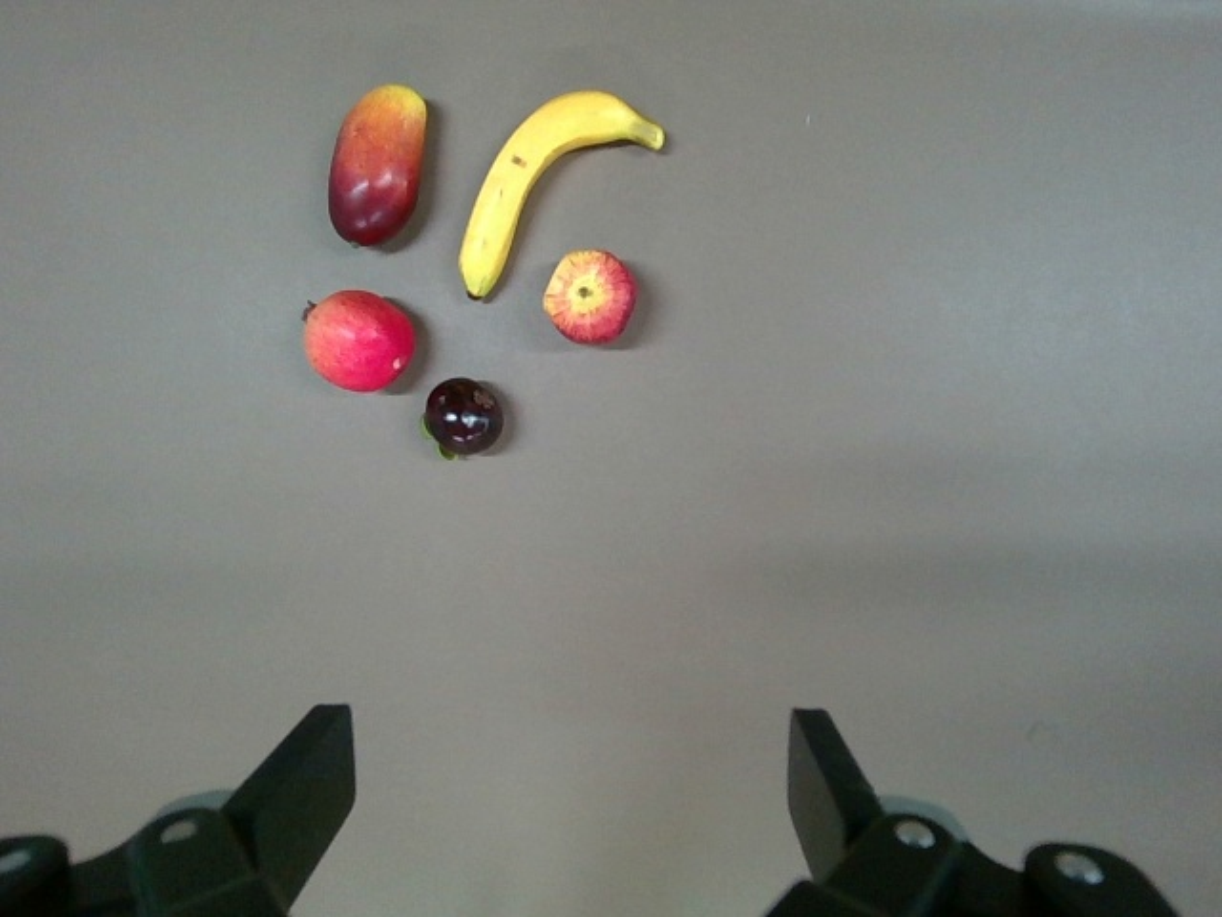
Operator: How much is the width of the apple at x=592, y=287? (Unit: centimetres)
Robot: 6.3 centimetres
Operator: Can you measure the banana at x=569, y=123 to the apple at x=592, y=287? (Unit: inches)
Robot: 5.0 inches
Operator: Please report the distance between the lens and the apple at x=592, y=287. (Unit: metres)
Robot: 0.530 metres
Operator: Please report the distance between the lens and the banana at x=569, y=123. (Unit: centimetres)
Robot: 54.5 centimetres
